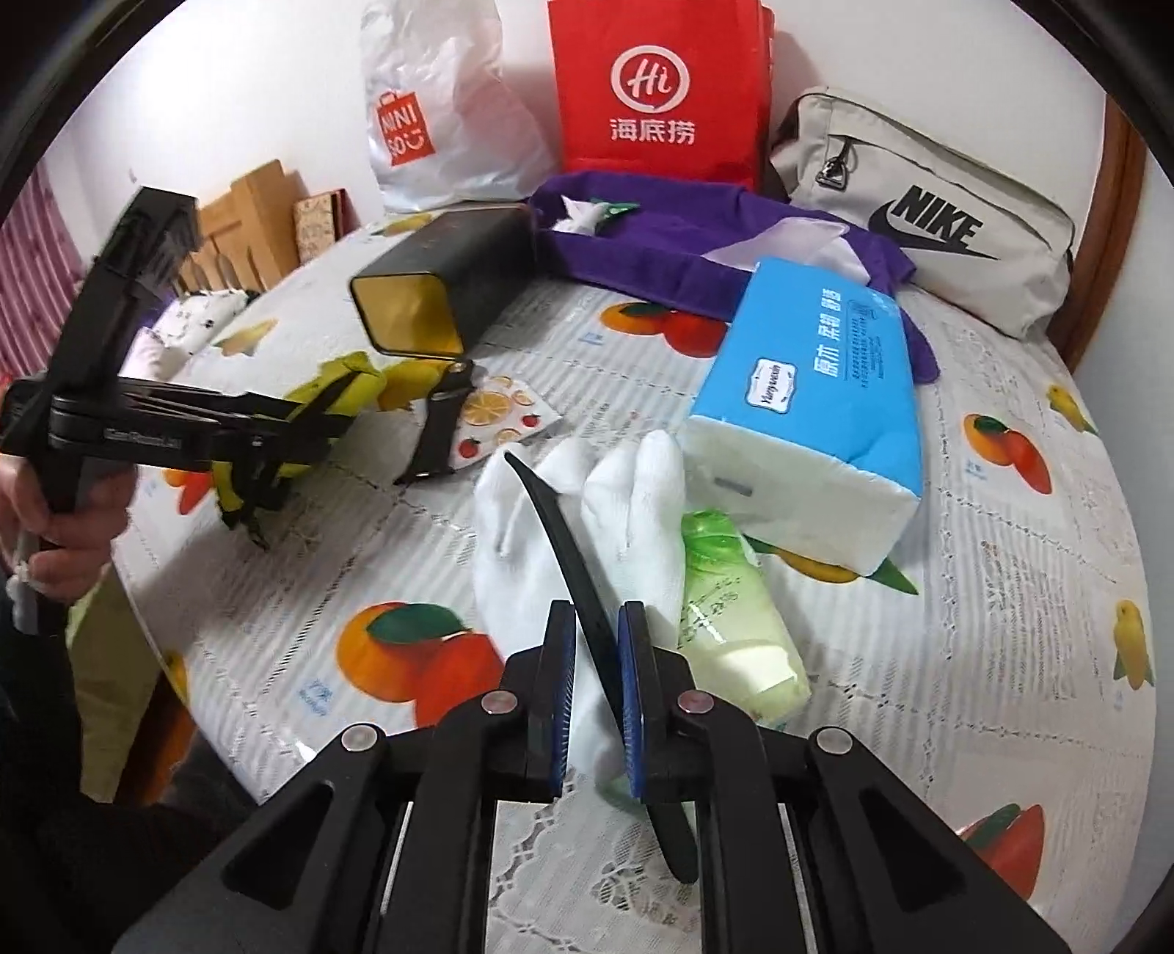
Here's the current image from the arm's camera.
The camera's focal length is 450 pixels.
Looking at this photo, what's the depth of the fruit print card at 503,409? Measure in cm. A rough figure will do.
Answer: about 23 centimeters
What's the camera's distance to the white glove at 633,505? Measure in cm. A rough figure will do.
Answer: about 14 centimeters
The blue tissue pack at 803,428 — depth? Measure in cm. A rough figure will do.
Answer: about 14 centimeters
